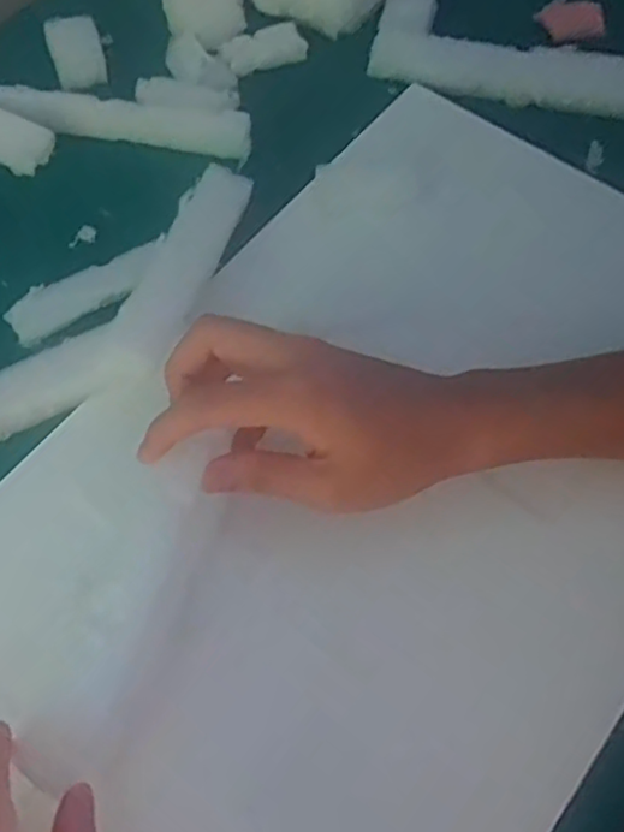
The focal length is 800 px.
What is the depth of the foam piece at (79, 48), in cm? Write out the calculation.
Edges: (67, 17), (85, 89)
Real size ≈ 5.2 cm
Apparent size = sqrt((85 - 67)^2 + (89 - 17)^2) = 74 px
Depth = focal length * real size / apparent size = 800 * 5.2 / 74 = 56.2 cm
